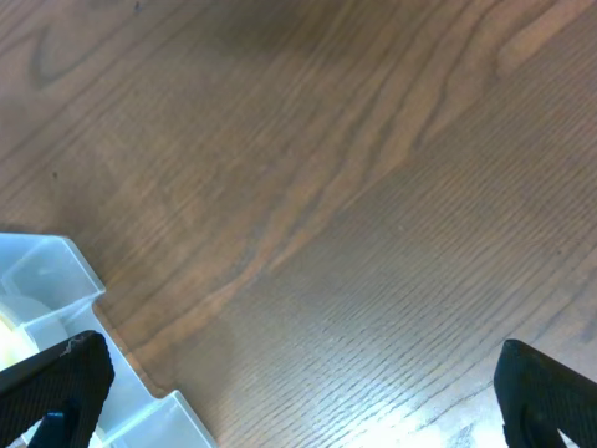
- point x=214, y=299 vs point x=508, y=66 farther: point x=214, y=299
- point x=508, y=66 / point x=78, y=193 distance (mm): 352
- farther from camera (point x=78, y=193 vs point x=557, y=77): point x=78, y=193
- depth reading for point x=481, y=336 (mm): 291
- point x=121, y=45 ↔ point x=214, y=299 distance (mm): 224
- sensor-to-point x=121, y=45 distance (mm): 332
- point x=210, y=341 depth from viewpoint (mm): 328
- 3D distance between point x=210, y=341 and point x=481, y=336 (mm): 208
